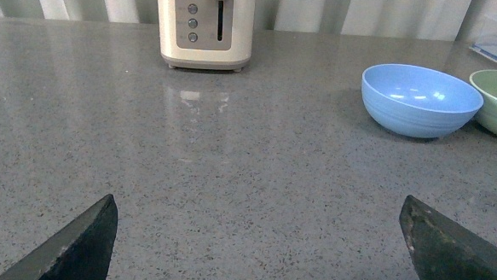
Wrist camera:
To line up with the green bowl at pixel 487,96, the gripper must shift right.
Compared with the jaws, the blue bowl at pixel 419,98 is off to the right.
Only counting the approach direction, the green bowl at pixel 487,96 is forward of the fingertip plane by 28.4 centimetres.
Only counting the approach direction, the blue bowl at pixel 419,98 is forward of the fingertip plane by 33.8 centimetres.
